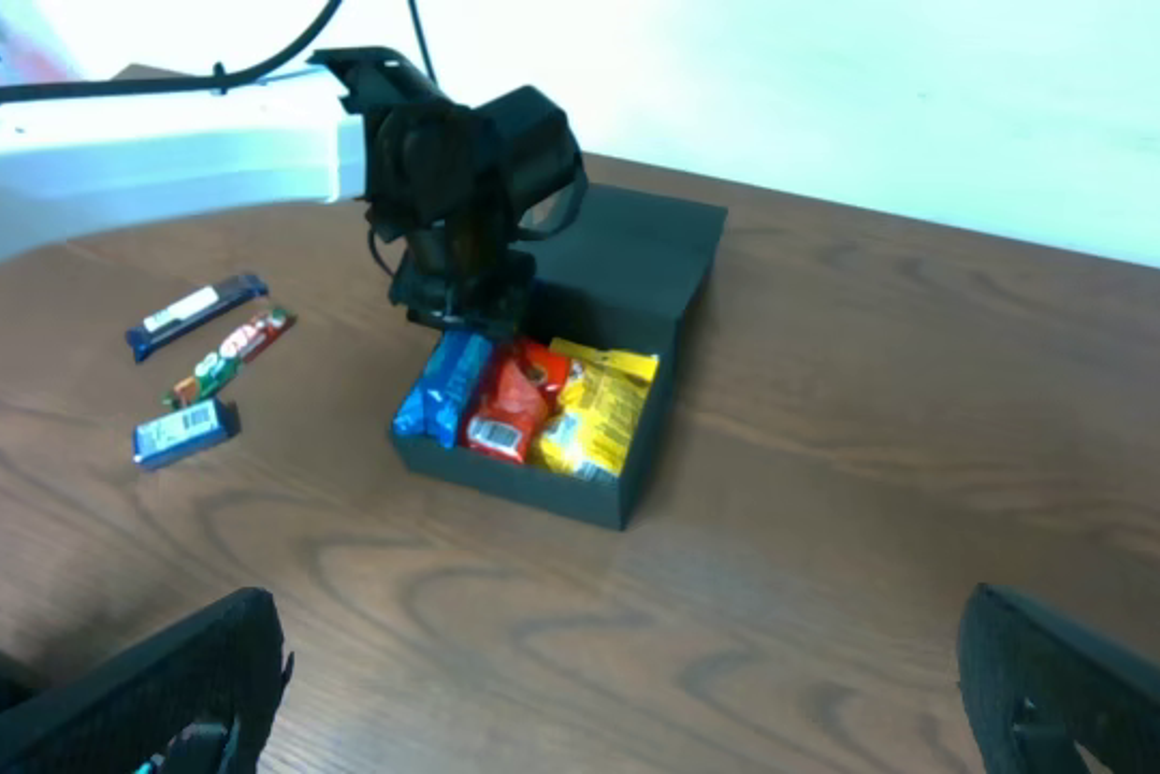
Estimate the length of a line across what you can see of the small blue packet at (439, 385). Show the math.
Real size ≈ 4.3 cm
Edge pixels: (422, 378), (470, 397)
Size in pixels = sqrt((470 - 422)^2 + (397 - 378)^2) = 52 px
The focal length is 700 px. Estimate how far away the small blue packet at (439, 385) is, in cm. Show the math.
Depth = focal length * real size / size in pixels = 700 * 4.3 / 52 = 57.9 cm
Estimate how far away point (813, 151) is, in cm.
79.1
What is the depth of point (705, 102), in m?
0.79
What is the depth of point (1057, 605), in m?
0.55
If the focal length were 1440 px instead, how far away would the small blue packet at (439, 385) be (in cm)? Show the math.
Depth = focal length * real size / size in pixels = 1440 * 4.3 / 52 = 119.1 cm
